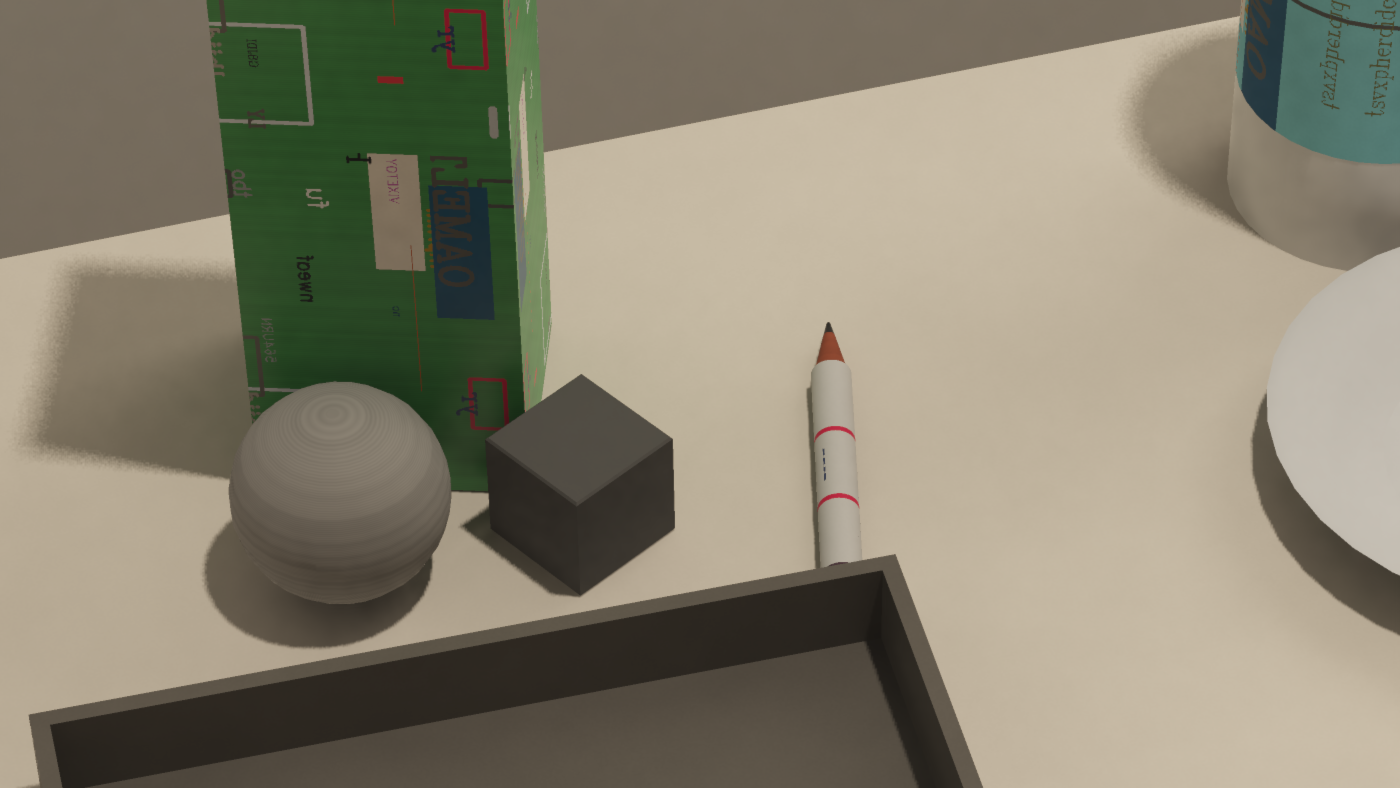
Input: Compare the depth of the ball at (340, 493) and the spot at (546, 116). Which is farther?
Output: The spot at (546, 116)
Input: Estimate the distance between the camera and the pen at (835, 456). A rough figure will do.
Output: Around 1.3 metres
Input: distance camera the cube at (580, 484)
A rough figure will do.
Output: Around 1.2 metres
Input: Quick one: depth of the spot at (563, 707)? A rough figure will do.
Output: Around 1.2 metres
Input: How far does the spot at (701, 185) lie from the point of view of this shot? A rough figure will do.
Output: Around 1.4 metres
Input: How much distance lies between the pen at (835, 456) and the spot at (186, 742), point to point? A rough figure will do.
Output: Around 0.2 metres
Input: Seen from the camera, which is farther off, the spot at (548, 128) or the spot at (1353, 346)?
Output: The spot at (548, 128)
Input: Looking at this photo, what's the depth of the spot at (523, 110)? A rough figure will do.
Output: Around 1.2 metres
